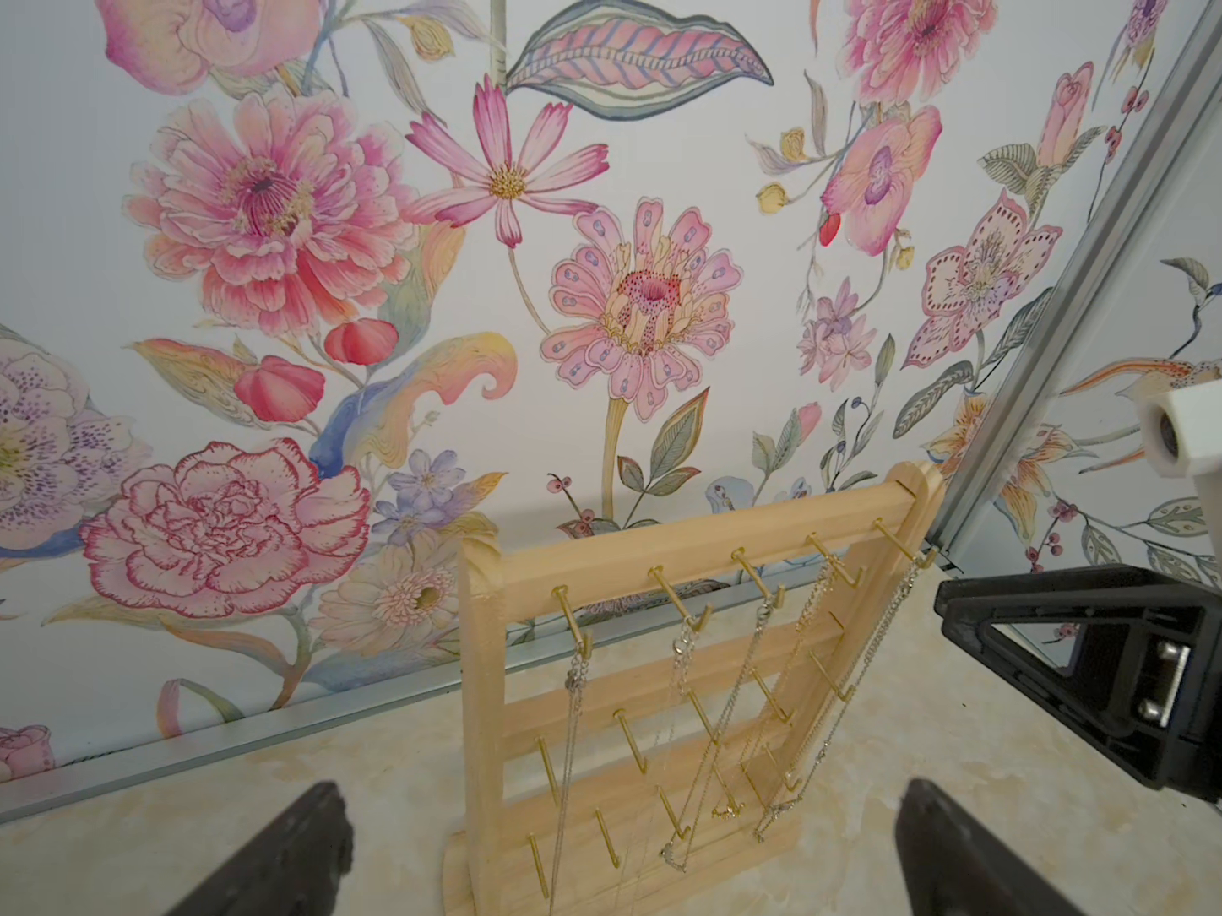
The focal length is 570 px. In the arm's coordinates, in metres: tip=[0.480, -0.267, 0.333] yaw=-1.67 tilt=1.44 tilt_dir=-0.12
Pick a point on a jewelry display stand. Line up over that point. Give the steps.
Jewelry display stand: pixel (545, 905)
Going straight down, the gripper lands: below the image
Error right in the image ~ -0.008 m
Error up in the image ~ 0.106 m
Image right, in the arm's axes = (cos(yaw), sin(yaw)) = (cos(-1.67), sin(-1.67)) = (-0.099, -0.995)
Image up, in the arm's axes = (-sin(yaw), cos(yaw)) = (0.995, -0.099)
Move = error right * image right + error up * image up = -0.008 * (-0.099, -0.995) + 0.106 * (0.995, -0.099) = (0.106, -0.003) m
Goal = tip + move = (0.480, -0.267) + (0.106, -0.003) = (0.586, -0.270) m
Distance to move = sqrt(0.106**2 + (-0.003)**2) = 0.106 m
Lined up already (within 0.02 m)? 0.106 >= 0.02, so no
